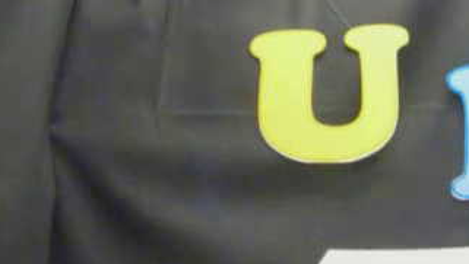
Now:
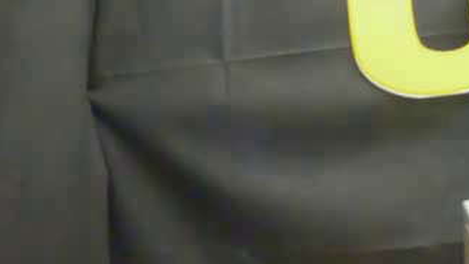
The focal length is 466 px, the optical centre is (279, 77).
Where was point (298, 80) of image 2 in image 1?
[214, 137]
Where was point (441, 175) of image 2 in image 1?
[321, 227]
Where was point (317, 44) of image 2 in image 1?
[233, 109]
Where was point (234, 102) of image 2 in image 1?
[158, 149]
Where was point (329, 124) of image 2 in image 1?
[236, 175]
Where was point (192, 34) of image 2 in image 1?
[134, 89]
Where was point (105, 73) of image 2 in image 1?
[64, 111]
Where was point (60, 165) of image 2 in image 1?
[17, 183]
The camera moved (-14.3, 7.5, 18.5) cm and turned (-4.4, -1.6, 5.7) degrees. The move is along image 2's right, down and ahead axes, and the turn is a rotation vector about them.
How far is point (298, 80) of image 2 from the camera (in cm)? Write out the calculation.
In image 1: (214, 137)
Lens distortion: too large to triangulate
Depth by eye ~ 81.7 cm
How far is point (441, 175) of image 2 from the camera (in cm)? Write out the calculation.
In image 1: (321, 227)
Lens distortion: too large to triangulate
Depth by eye ~ 74.5 cm
